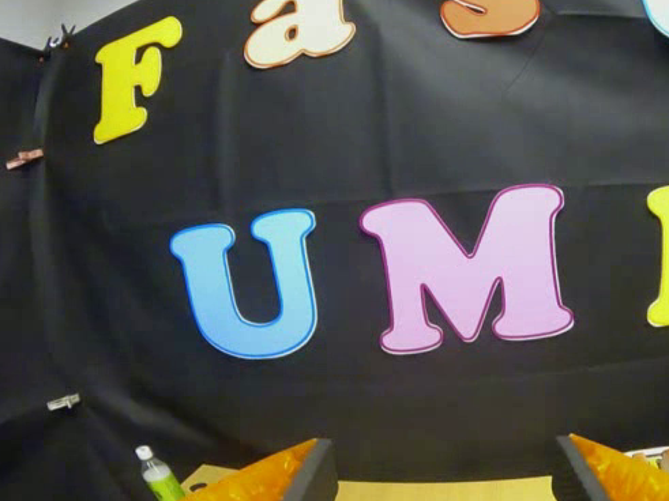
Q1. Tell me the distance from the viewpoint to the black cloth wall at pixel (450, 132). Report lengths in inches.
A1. 30.4 in

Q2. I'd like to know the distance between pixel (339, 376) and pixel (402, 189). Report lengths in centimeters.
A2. 43.2 cm

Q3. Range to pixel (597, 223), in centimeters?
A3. 70.6 cm

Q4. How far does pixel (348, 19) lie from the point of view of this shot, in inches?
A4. 32.1 in

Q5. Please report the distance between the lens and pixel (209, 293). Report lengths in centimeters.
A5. 92.8 cm

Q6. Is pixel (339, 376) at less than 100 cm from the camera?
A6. Yes

